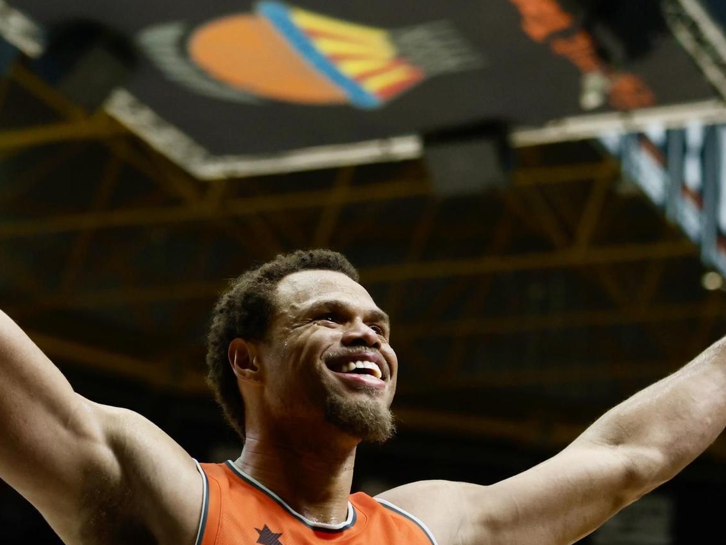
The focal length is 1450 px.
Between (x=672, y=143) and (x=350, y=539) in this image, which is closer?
(x=350, y=539)

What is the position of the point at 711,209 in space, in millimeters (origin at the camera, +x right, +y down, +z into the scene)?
(2446, -442, 10278)

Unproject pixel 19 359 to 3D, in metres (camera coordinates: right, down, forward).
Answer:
(-0.58, 0.15, 2.45)

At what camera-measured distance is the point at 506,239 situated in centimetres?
1719

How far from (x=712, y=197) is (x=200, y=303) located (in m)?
9.49

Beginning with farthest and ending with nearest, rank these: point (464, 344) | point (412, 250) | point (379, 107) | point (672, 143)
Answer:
point (464, 344)
point (412, 250)
point (672, 143)
point (379, 107)

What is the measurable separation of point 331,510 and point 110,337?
55.2 ft

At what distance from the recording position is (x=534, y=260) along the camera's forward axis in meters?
15.0

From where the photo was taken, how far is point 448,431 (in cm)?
2055

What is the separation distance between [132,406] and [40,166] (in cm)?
354

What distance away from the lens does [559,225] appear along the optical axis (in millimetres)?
17157

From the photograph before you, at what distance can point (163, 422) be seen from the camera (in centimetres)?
1790

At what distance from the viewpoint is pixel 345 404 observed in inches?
119

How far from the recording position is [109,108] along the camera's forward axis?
29.3 feet

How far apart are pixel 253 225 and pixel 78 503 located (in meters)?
14.1

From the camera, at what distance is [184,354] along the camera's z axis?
19.3 meters

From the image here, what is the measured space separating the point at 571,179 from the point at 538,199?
143cm

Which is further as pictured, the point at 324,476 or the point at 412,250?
the point at 412,250

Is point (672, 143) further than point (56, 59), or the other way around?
point (672, 143)

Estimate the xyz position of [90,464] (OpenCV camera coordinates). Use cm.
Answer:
(-49, 34, 256)

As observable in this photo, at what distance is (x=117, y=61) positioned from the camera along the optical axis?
7.98m

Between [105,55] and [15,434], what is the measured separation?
18.7ft

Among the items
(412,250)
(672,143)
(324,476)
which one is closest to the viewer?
(324,476)
